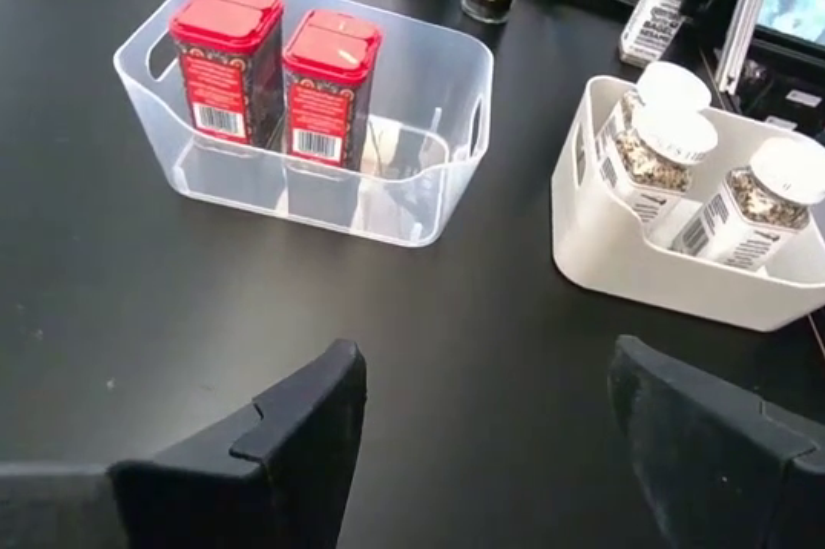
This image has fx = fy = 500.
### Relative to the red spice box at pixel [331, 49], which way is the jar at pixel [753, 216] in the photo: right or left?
Right

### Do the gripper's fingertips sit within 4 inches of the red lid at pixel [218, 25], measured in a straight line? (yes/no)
No

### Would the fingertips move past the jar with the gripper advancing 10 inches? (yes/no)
Yes

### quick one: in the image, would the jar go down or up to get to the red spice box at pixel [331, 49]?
Up

